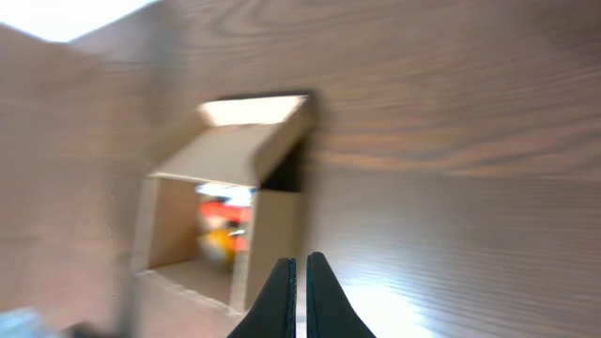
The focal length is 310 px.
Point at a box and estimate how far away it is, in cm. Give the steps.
Position in the image: (228, 145)
Edge pixels: (206, 297), (238, 98)
Span in the image = √((238 - 206)² + (297 - 98)²) = 202 px
Physical span ≈ 28.9 cm
Distance = focal length × physical span / span in the image = 310 × 28.9 / 202 = 44.4 cm
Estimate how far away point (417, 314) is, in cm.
32.1
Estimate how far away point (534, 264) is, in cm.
27.3
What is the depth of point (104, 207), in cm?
68.7
